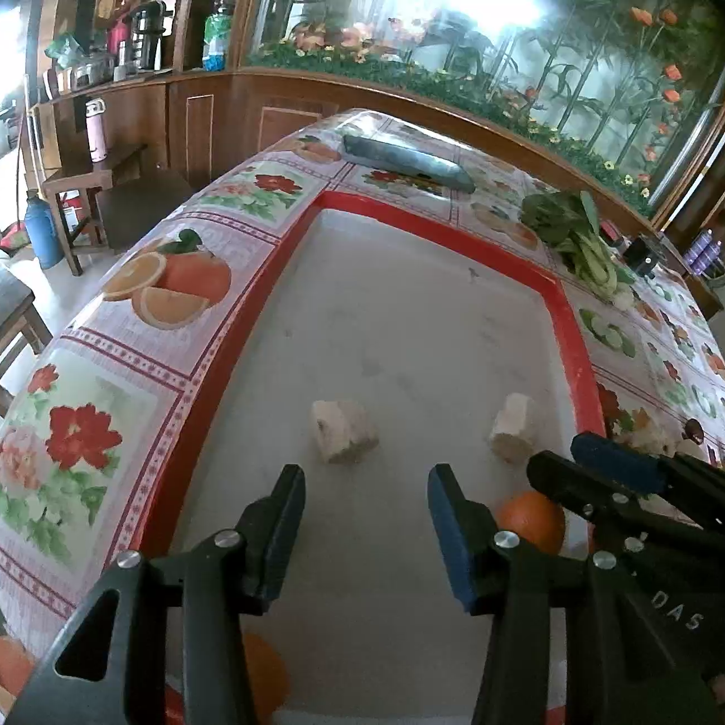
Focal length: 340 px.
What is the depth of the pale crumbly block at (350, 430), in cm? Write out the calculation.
Physical span: about 2.4 cm
Endpoints: (314, 432), (376, 429)
Apparent span = sqrt((376 - 314)^2 + (432 - 429)^2) = 62 px
Distance from the camera = focal length * physical span / apparent span = 340 * 2.4 / 62 = 13.2 cm
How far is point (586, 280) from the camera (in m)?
0.316
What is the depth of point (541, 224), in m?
0.342
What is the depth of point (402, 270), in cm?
22.9
